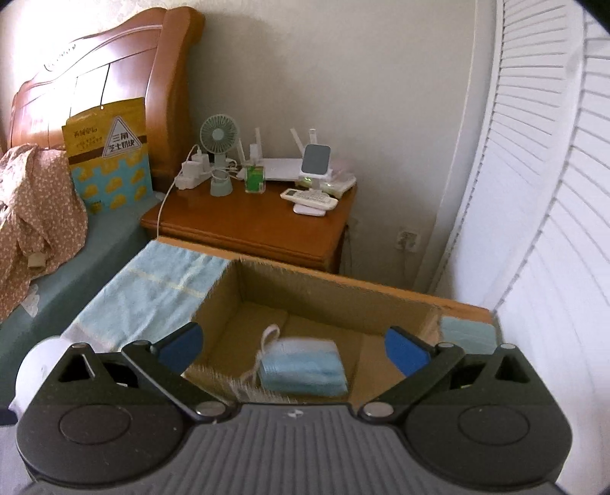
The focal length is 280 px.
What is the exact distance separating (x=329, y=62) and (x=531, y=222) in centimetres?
67.3

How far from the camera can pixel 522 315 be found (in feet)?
0.942

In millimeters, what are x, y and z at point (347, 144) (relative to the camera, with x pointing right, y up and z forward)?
(158, 355, 795)

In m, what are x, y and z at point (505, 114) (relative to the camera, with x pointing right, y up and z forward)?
(0.476, 0.336, 0.448)

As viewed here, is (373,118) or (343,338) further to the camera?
(373,118)

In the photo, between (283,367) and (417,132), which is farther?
(417,132)

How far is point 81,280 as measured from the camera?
526 millimetres

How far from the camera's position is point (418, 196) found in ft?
2.674

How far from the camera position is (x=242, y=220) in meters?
0.636

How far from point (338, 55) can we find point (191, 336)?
827 mm

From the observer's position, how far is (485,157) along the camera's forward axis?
0.587 m

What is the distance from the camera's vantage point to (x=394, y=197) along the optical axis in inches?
33.31

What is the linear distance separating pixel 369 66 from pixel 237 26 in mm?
427

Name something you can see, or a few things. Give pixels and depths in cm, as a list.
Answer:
- box (324, 293): 30.5 cm
- bedside table (259, 225): 61.9 cm

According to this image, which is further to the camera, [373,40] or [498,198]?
[373,40]

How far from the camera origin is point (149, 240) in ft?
2.337

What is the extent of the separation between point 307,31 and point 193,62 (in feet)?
1.312

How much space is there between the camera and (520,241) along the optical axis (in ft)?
1.051
